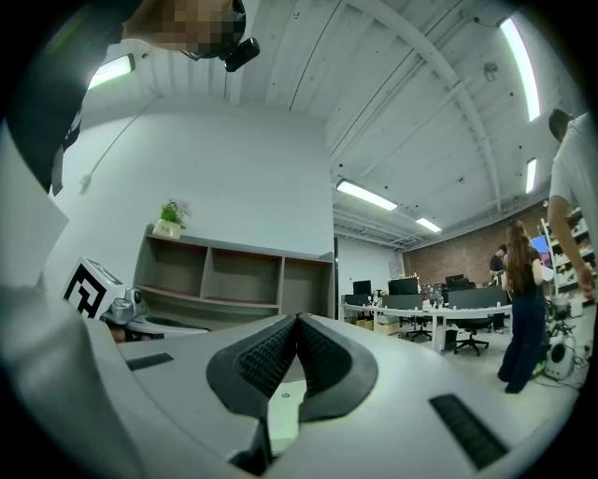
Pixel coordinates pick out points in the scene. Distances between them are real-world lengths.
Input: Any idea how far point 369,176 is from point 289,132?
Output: It comes to 1.65 m.
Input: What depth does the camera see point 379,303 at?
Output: It's roughly 2.70 m from the lens.
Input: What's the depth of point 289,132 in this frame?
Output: It's 1.08 m away.
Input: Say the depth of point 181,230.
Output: About 0.57 m.
